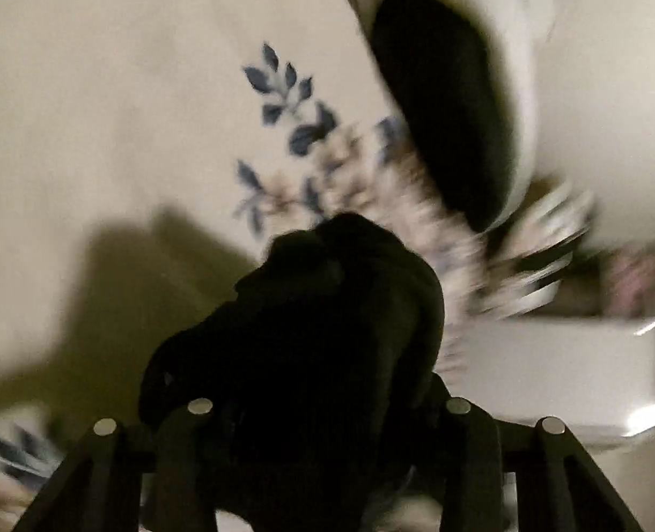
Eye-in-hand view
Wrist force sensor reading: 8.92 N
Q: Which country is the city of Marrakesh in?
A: Marrakesh is in Morocco.
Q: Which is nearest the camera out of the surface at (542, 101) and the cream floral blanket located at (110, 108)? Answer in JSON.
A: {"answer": "cream floral blanket located at (110, 108)"}
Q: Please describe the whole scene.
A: A dark, soft-looking item sits between the jaws of a black gripper, above a cream fabric with a blue and pinkish floral pattern. A dark shape with a pale edge is at the upper right, and the background on the right is pale and blurry. A shadow falls across the fabric on the left.
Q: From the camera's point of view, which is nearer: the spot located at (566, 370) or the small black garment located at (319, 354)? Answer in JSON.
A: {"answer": "small black garment"}
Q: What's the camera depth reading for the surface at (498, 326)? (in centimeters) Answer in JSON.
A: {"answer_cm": 227.3}
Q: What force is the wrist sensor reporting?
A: The wrist sensor is reporting a force of 8.92 N.
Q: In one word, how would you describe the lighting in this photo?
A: Dim
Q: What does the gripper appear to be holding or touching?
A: A bunched-up black cloth item
